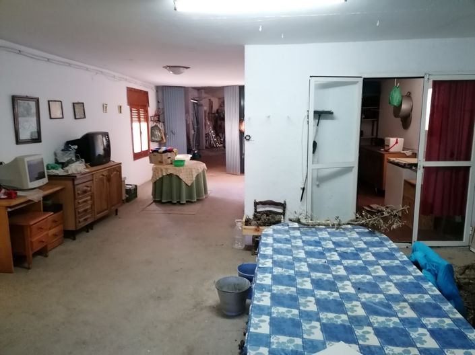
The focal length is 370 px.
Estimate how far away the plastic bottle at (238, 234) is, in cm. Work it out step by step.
Edges: (239, 219), (238, 249)
Actual size ≈ 37.1 cm
Size in the image = √((239 - 238)² + (249 - 219)²) = 30 px
Depth = focal length · actual size / size in the image = 370 · 37.1 / 30 = 457.6 cm
